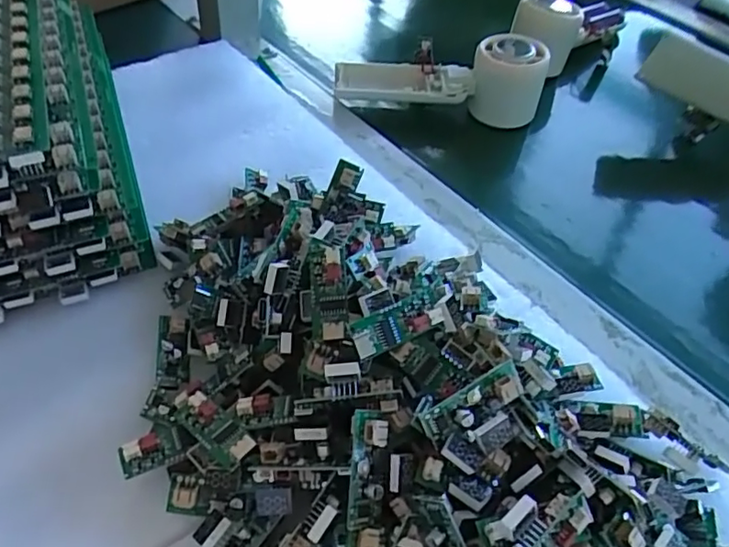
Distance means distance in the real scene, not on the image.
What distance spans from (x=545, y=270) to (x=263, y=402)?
0.21 m

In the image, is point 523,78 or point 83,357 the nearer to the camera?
point 83,357

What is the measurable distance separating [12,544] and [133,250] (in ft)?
0.46

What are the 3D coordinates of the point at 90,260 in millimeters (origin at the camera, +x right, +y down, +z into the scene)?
(-132, -6, 290)

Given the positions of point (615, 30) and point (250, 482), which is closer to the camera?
point (250, 482)

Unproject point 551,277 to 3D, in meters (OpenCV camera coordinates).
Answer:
(0.114, 0.003, 0.369)

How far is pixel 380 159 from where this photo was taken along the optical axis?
0.45 m

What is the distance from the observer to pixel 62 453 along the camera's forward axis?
0.831ft

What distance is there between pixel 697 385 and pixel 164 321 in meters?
0.28

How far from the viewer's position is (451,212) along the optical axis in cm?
40.8

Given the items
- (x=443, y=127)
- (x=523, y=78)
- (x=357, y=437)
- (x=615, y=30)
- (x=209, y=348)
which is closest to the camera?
(x=357, y=437)

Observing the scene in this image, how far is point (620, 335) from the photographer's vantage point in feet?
1.13

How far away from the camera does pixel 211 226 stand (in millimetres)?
311

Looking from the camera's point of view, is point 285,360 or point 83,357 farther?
point 83,357

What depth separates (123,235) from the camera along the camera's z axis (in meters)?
0.30

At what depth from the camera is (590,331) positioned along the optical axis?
34.4 cm

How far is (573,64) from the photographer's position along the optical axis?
55.7 centimetres

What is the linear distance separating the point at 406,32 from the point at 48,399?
79.4 centimetres

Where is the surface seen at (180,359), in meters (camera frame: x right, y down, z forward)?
(-0.083, 0.039, 0.271)

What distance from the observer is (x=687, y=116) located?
1.627 ft

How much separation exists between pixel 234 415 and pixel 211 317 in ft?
0.19

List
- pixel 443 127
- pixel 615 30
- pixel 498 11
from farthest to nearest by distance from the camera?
1. pixel 498 11
2. pixel 615 30
3. pixel 443 127

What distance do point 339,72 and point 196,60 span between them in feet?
0.38
